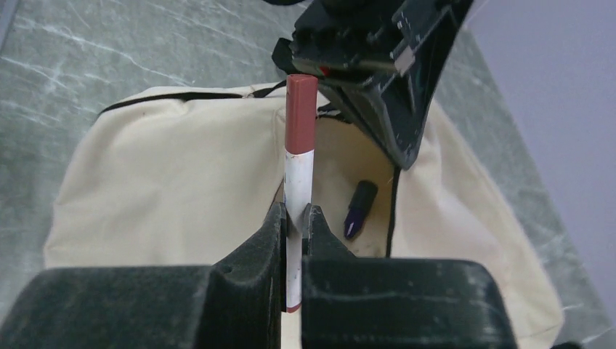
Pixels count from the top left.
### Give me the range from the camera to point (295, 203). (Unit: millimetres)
131

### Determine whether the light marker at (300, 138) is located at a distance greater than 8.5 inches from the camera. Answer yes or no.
No.

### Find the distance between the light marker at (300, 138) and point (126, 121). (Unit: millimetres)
190

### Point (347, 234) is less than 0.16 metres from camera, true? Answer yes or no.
No.

